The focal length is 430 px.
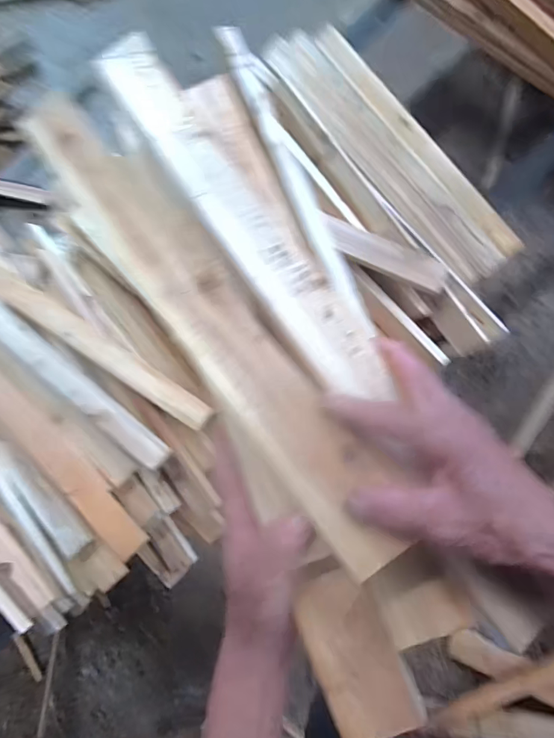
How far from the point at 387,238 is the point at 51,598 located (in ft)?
2.371

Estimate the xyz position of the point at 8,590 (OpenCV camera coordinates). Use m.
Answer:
(-0.392, 0.324, 0.630)

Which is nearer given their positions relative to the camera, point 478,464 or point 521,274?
point 478,464

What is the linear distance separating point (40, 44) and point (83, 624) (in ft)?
4.325

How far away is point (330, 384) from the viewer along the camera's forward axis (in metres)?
0.279

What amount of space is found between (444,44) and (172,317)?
2.842ft

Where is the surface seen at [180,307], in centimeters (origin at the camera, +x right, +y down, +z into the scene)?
(-7.0, -4.5, 31.5)

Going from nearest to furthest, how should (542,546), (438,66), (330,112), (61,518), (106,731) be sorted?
(542,546) < (61,518) < (330,112) < (438,66) < (106,731)

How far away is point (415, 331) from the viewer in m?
0.618

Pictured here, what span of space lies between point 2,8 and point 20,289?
0.821 metres

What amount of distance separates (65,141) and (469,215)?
567 mm

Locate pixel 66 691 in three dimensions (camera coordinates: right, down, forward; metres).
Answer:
(-0.457, 0.702, 0.936)

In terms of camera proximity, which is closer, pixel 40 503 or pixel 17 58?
pixel 40 503

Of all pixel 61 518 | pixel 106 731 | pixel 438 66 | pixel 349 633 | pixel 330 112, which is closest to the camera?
pixel 349 633

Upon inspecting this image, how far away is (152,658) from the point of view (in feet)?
3.057

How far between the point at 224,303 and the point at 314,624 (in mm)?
223

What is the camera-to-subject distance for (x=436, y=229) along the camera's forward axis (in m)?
0.655

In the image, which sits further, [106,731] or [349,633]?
[106,731]

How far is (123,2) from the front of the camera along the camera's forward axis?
0.980 metres

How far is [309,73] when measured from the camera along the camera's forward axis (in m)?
0.691

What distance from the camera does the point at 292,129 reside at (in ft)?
2.071

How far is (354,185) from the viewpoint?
2.055 feet

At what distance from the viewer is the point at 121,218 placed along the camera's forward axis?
34.8 cm
